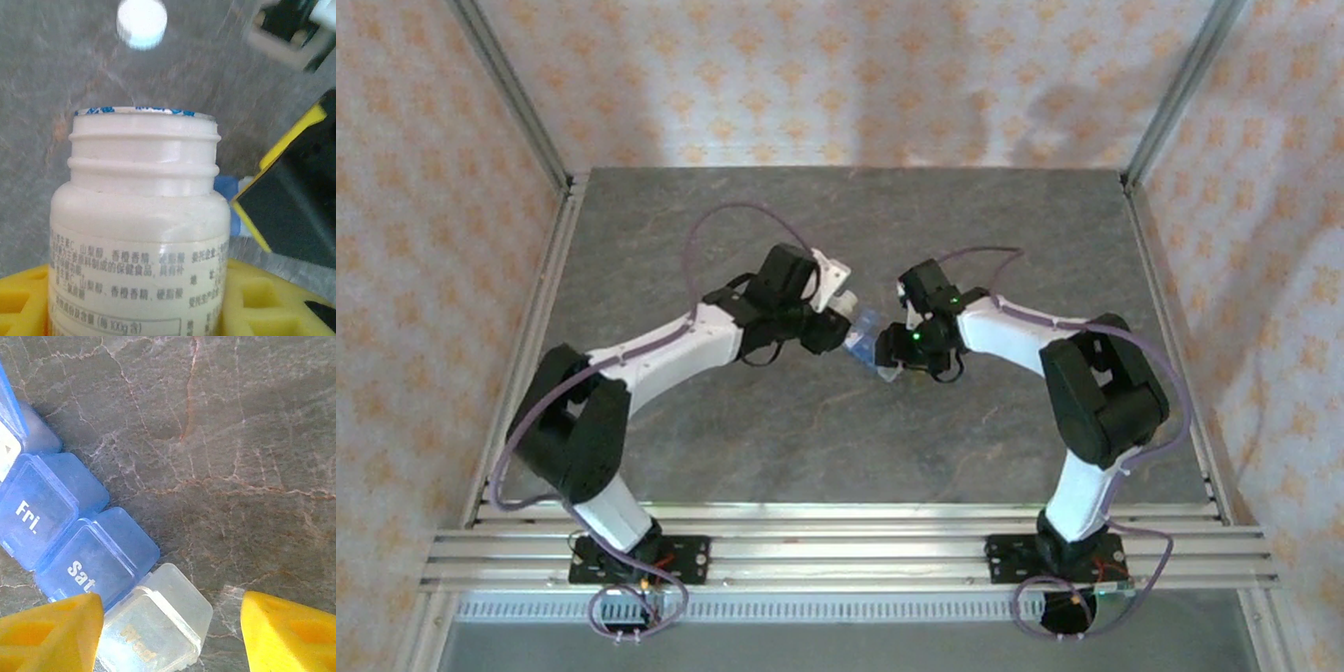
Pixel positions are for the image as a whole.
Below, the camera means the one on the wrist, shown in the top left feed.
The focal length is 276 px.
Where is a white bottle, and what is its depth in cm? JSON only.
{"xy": [141, 210], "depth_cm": 5.4}
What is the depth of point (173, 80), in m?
0.228
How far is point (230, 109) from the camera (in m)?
0.228
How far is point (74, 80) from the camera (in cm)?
21.9
